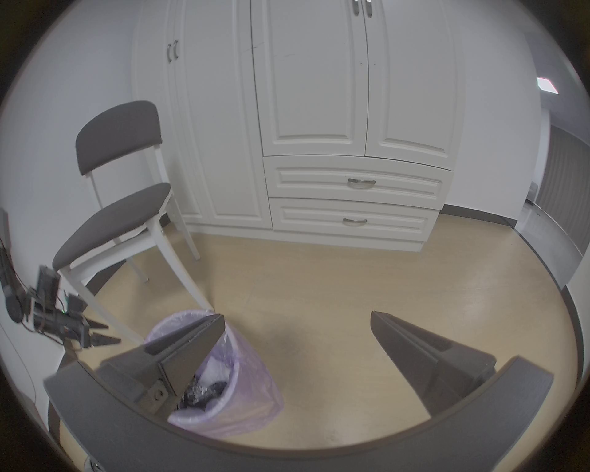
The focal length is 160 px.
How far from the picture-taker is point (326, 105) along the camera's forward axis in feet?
1.488

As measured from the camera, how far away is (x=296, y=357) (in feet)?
1.334

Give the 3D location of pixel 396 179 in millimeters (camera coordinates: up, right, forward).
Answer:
(222, 400, 543)

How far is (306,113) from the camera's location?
48.2 centimetres

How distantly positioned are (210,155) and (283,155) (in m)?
0.360

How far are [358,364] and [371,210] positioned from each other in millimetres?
578

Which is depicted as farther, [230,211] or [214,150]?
[230,211]

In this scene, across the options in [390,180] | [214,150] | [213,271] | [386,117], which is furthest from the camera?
[213,271]

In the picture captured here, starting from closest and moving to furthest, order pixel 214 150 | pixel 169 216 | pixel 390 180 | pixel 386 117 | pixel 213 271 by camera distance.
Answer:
pixel 386 117 < pixel 390 180 < pixel 214 150 < pixel 213 271 < pixel 169 216

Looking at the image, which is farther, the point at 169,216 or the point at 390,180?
the point at 169,216

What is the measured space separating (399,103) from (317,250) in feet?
2.347

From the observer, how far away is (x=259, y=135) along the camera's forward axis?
55.8 cm

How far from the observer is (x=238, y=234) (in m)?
0.922

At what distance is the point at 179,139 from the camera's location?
0.605 metres

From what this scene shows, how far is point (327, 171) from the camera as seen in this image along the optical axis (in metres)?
0.591

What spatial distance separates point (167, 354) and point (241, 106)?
28.71 inches

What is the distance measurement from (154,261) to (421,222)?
4.823ft

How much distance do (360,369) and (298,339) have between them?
0.698 ft

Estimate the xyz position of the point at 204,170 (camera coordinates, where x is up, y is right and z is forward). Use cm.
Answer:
(32.7, -44.5, 69.2)

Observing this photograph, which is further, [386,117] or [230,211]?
[230,211]

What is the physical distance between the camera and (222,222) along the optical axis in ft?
2.862

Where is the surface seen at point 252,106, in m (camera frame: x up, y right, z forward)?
(0.493, -0.160, 0.491)

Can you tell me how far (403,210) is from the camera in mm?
608
